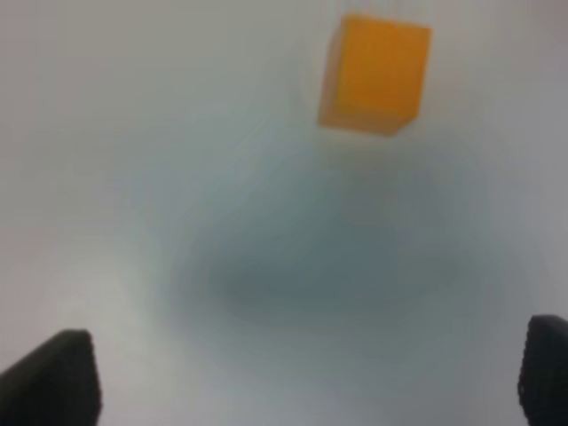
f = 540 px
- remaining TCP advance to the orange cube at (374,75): 13.8 cm
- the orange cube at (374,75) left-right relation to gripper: Right
